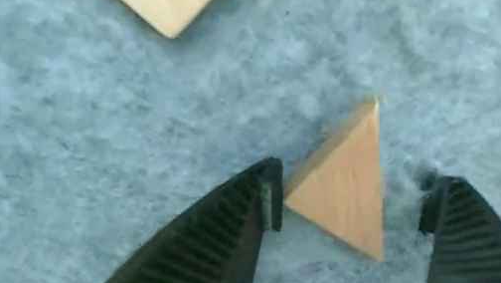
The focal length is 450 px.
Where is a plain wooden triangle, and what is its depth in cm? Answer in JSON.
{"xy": [345, 181], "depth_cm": 11.2}
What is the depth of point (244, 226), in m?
0.10
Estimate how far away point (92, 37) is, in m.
0.10
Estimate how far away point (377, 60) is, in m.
0.10
